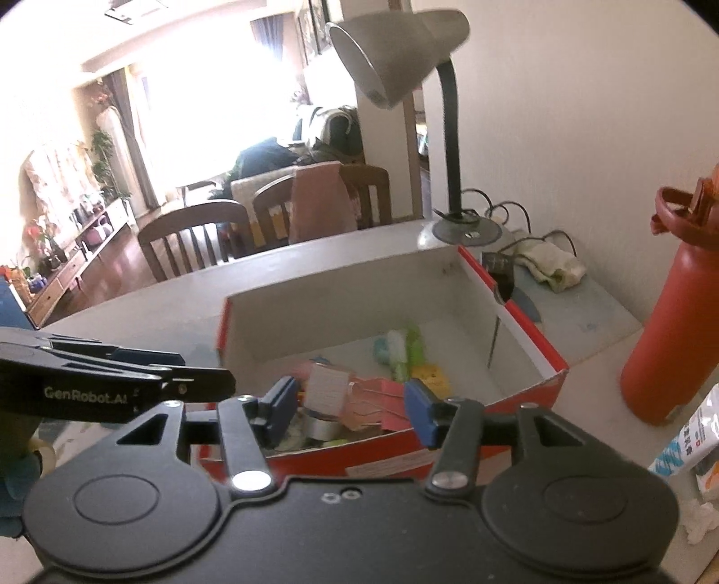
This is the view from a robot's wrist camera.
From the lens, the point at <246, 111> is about 385 cm away.
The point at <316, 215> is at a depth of 106 cm.
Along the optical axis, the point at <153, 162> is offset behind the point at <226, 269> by 324 cm.
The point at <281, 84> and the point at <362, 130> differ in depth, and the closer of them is the point at <362, 130>.
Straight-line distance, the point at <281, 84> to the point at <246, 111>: 60 cm.
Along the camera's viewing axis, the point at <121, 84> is 295 cm out.
